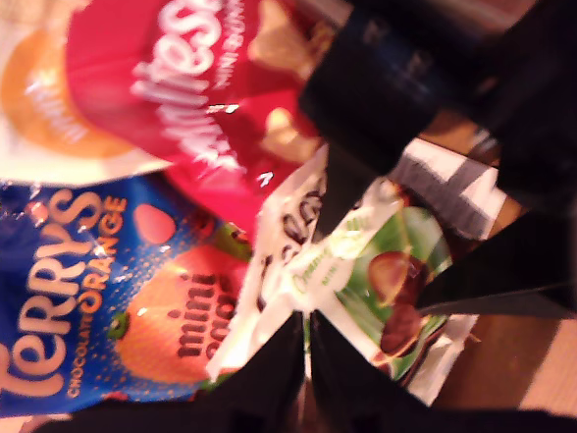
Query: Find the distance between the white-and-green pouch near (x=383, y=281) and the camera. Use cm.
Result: In this image, the depth of the white-and-green pouch near (x=383, y=281) is roughly 20 cm.
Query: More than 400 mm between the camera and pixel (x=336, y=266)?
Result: no
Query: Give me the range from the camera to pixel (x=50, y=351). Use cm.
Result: The camera sees pixel (x=50, y=351) at a depth of 17 cm.
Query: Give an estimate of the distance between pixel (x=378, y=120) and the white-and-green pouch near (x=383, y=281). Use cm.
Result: As the crow flies, pixel (x=378, y=120) to the white-and-green pouch near (x=383, y=281) is 10 cm.
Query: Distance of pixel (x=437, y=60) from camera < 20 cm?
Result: yes
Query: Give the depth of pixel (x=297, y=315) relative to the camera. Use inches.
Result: The range from the camera to pixel (x=297, y=315) is 5 in.
